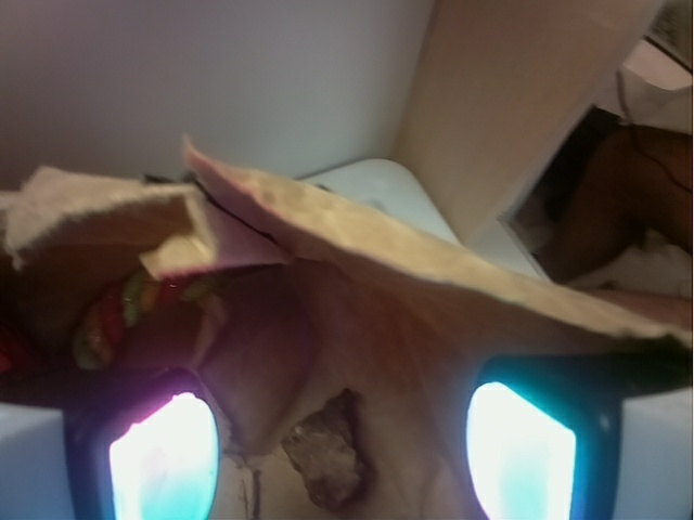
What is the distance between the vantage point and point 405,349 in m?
0.158

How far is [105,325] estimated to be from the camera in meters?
0.155

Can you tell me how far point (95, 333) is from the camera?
15.3 centimetres

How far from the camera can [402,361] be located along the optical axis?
0.158m

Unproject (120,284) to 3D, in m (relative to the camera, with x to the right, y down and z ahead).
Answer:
(-0.095, 0.010, 0.160)

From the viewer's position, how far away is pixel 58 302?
6.15 inches

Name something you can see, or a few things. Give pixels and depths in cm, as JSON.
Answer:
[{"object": "rock", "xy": [324, 450], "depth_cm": 13.0}]

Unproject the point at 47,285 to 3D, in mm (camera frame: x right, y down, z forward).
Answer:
(-125, 10, 151)

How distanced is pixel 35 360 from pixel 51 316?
3.1 cm

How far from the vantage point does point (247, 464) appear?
148mm

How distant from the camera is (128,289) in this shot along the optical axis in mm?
158

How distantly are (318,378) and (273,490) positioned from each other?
0.049m

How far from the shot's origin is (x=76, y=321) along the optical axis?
159 mm

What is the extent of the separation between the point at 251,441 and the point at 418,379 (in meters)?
0.075

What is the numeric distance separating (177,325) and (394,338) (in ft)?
0.336
